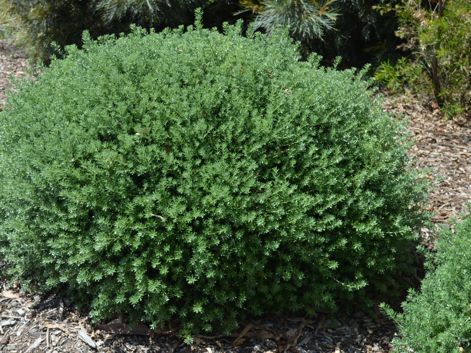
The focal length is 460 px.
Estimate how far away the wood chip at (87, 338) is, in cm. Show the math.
Edges: (78, 330), (96, 348)
Actual size ≈ 16.8 cm
Size in pixels = √((96 - 78)² + (348 - 330)²) = 25 px
Distance = focal length × actual size / size in pixels = 460 × 16.8 / 25 = 309.1 cm
